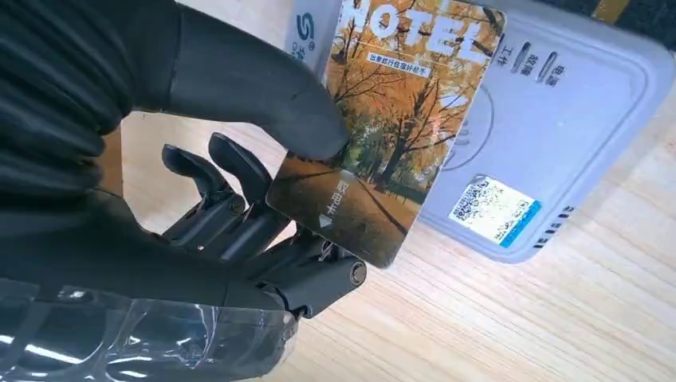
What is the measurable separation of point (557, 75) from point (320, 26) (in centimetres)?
7.5

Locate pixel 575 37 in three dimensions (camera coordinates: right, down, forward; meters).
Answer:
(0.061, -0.040, 0.087)

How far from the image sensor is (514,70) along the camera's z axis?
0.315ft

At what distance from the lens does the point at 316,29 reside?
0.391 feet

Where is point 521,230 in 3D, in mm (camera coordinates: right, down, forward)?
(61, 12, 114)

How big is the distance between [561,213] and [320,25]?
0.10 m

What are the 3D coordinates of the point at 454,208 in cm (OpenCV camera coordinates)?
(4.0, 0.5, 12.0)

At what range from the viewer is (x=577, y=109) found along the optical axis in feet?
0.31

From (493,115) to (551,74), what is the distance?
0.02 metres

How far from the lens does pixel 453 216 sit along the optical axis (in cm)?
12.2

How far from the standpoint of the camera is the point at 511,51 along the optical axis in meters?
0.09

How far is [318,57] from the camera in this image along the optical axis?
12.2cm

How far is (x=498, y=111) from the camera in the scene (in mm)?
102

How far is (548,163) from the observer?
0.10 meters

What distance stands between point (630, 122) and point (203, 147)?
0.636ft

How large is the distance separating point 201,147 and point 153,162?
46 millimetres

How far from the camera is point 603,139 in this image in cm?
9.3

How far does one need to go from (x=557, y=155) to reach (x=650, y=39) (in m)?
0.03
